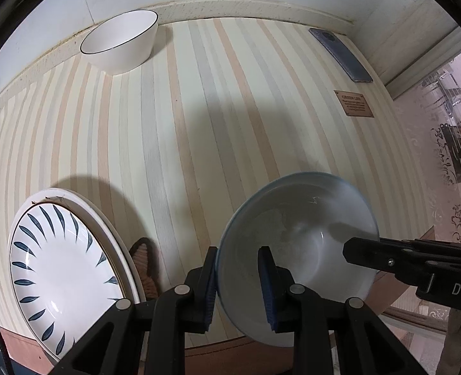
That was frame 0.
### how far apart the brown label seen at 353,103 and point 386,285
~28.4 cm

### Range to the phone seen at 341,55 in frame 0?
The phone seen at 341,55 in frame 0 sits about 26.6 cm away.

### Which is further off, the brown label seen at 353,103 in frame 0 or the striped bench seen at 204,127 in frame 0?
It would be the brown label.

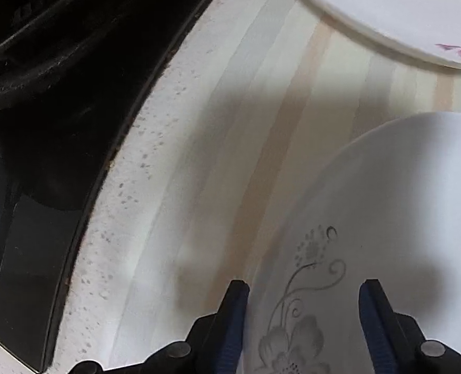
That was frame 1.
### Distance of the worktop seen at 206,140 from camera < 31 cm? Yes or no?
yes

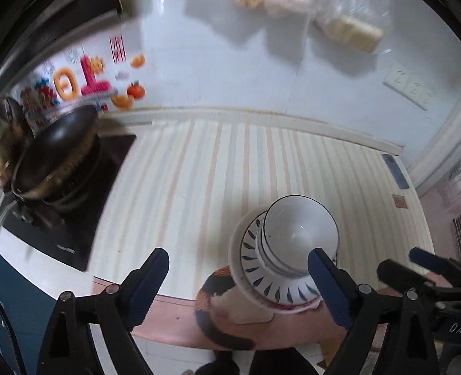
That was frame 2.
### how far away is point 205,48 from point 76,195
I'd say 49.9 cm.

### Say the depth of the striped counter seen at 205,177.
I'd estimate 43.8 cm.

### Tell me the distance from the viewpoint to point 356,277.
Approximately 31.1 cm.

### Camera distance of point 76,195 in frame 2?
Around 36.7 cm.

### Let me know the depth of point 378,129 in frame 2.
That's 50.0 cm.

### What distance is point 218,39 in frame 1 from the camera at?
It's roughly 18.0 cm from the lens.

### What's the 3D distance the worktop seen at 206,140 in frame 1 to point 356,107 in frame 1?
It comes to 8.3 cm.

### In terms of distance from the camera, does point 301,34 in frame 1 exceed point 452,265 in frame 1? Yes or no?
yes

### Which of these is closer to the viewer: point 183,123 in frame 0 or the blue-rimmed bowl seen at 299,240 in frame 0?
The blue-rimmed bowl seen at 299,240 in frame 0 is nearer.

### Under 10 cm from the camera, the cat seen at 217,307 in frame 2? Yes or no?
no

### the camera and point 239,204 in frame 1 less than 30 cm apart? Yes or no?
yes

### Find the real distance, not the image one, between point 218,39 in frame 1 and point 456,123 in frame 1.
Just about 14.1 cm.

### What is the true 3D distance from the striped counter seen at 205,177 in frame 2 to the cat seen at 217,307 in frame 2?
About 28.3 cm.

